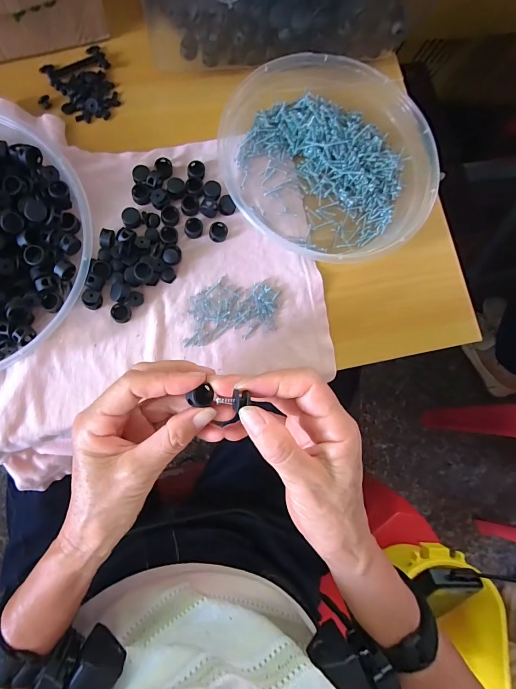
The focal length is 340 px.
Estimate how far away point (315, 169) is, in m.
0.298
